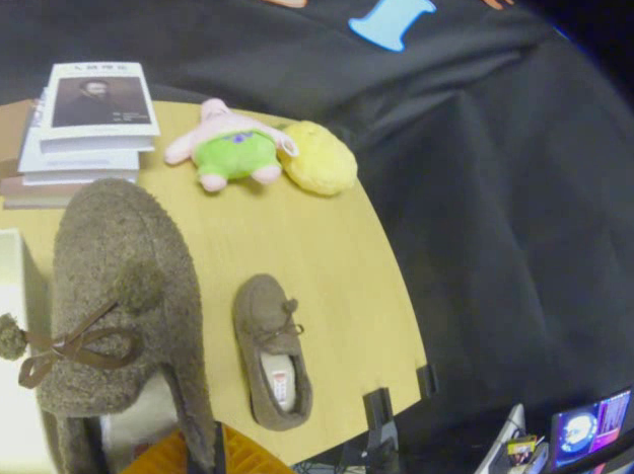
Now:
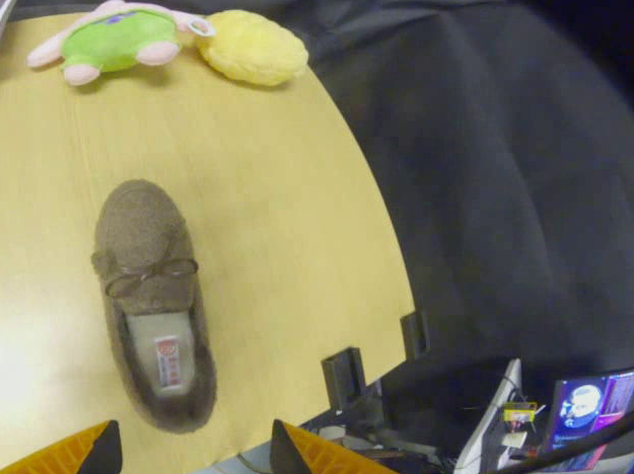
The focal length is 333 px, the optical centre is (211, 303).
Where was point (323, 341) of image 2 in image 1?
[363, 383]
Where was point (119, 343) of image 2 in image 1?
[258, 372]
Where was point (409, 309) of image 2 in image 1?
[422, 363]
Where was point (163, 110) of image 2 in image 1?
[262, 215]
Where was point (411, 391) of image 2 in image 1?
[427, 443]
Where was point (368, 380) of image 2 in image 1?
[394, 411]
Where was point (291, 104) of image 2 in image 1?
[342, 208]
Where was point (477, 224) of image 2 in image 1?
[479, 291]
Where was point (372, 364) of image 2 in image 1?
[397, 400]
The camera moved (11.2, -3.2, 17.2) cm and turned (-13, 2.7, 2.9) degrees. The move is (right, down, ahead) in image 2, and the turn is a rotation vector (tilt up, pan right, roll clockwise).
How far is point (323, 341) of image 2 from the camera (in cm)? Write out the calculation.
Same point in image 1: (363, 383)
Lens distortion: too large to triangulate
Estimated depth ≈ 38.9 cm
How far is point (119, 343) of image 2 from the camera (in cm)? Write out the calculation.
Same point in image 1: (258, 372)
Lens distortion: too large to triangulate
Estimated depth ≈ 24.6 cm
